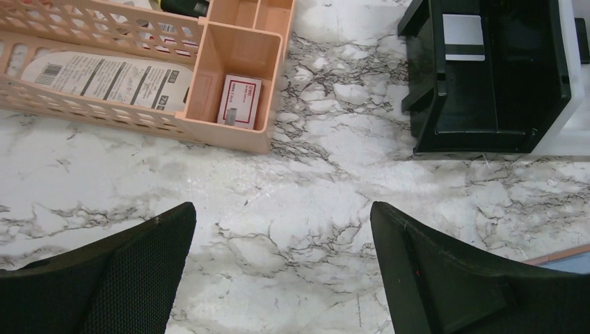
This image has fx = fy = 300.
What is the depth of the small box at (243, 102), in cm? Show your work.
Actual size: about 3.6 cm
Opposite edges: (222, 98), (257, 105)
Size in pixels = sqrt((257 - 222)^2 + (105 - 98)^2) = 36 px
Depth = focal length * actual size / size in pixels = 300 * 3.6 / 36 = 30.0 cm
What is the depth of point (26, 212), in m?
0.297
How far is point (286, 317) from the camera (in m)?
0.296
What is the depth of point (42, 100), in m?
0.255
